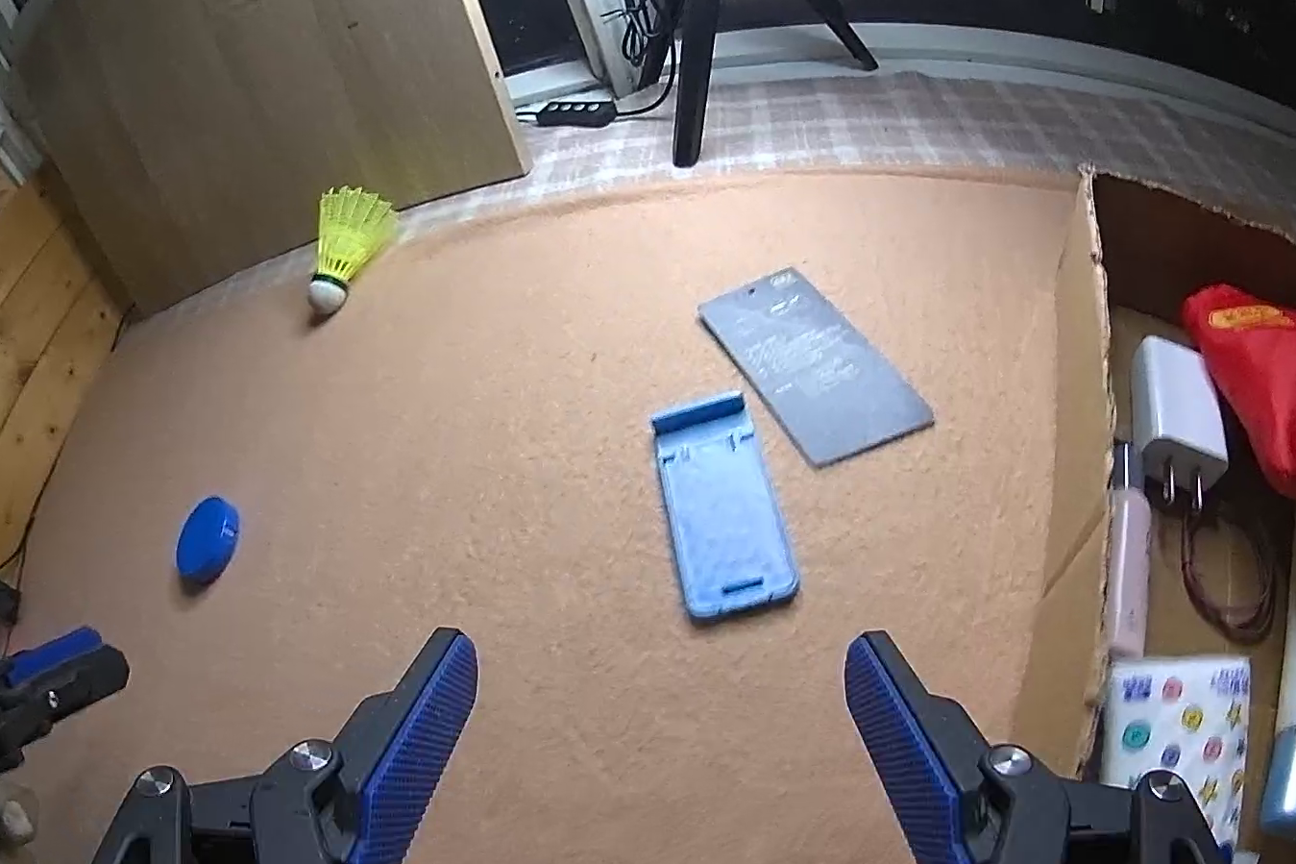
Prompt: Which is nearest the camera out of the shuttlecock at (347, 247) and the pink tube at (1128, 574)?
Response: pink tube

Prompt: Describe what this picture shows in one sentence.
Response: A gripper's two blue-padded jaws face a tan surface holding a shuttlecock, a round blue object, a light blue holder and a grey card, with a cardboard box of assorted items on the right.

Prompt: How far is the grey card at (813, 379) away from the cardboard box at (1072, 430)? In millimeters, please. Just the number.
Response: 98

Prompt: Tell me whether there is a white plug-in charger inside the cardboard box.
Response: Yes, a white charger with metal prongs is in the cardboard box.

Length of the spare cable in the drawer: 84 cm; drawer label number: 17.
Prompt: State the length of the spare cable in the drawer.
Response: The spare cable in the drawer is 84 cm long.

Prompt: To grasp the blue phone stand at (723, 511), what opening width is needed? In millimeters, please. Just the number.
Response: 37

